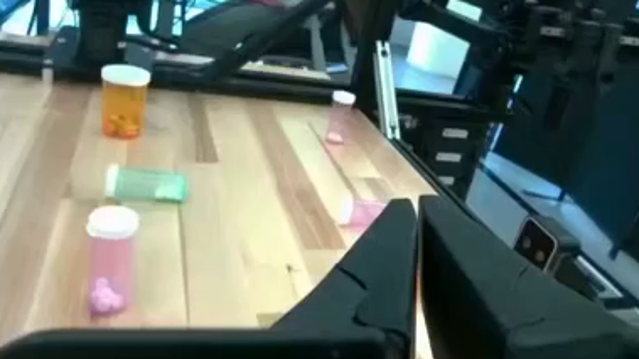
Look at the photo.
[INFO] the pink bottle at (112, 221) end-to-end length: 7 centimeters.
